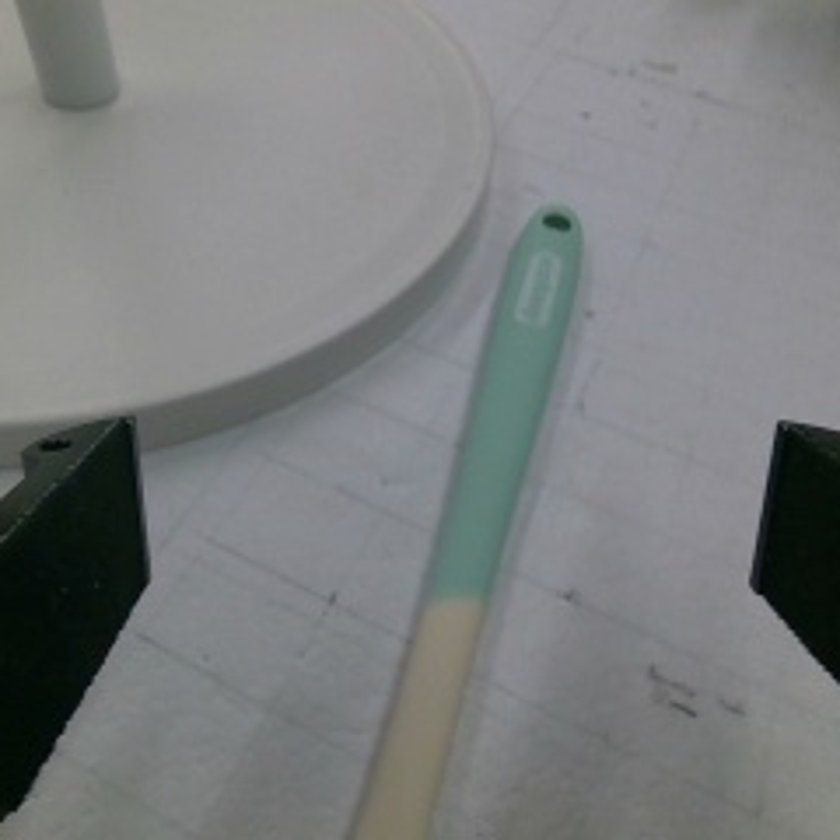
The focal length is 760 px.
* **the mint-green handle distance from lens:** 16.9 centimeters
* **the mint-green handle physical width:** 1.4 centimeters
